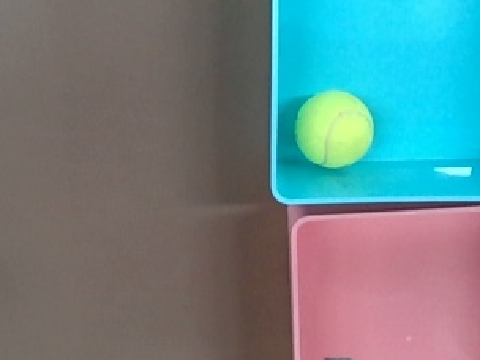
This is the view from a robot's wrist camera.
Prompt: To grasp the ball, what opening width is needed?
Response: 6.4 cm.

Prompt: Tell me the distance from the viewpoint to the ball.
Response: 49.7 cm.

